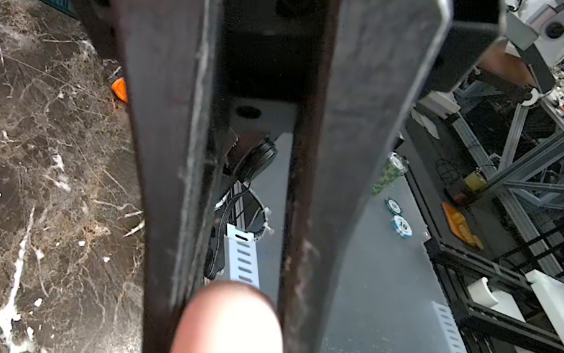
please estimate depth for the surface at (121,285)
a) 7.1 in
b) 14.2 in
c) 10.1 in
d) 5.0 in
b) 14.2 in
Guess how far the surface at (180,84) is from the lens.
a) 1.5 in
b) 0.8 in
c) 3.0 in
c) 3.0 in
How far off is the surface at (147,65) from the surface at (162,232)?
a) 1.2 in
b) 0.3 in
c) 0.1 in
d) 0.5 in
a) 1.2 in
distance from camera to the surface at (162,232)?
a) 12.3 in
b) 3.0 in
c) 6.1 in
b) 3.0 in
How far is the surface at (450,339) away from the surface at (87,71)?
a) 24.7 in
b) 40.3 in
a) 24.7 in
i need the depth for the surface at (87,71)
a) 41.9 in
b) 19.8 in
b) 19.8 in
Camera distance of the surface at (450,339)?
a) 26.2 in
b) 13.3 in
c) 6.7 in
a) 26.2 in
